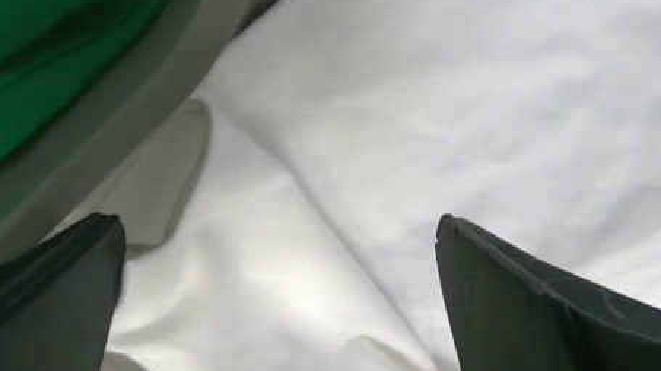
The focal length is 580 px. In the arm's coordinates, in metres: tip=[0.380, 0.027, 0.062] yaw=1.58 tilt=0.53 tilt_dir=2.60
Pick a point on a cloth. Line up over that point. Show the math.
Cloth: at (521, 59)
Where the gripper would land: (237, 153)
Gap right in the image ≈ 0.106 m
Gap up in the image ≈ 0.025 m
Image right, in the arm's axes = (cos(yaw), sin(yaw)) = (cos(1.58), sin(1.58)) = (-0.009, 1.000)
Image up, in the arm's axes = (-sin(yaw), cos(yaw)) = (-1.000, -0.009)
Move = gap right · image right + gap up · image up = 0.106 · (-0.009, 1.000) + 0.025 · (-1.000, -0.009) = (-0.026, 0.106) m
Goal = tip + move = (0.380, 0.027) + (-0.026, 0.106) = (0.354, 0.133) m
Distance to move = √((-0.026)² + 0.106²) = 0.109 m
Lined up before the move (within 0.02 m)? 0.109 ≥ 0.02, so no
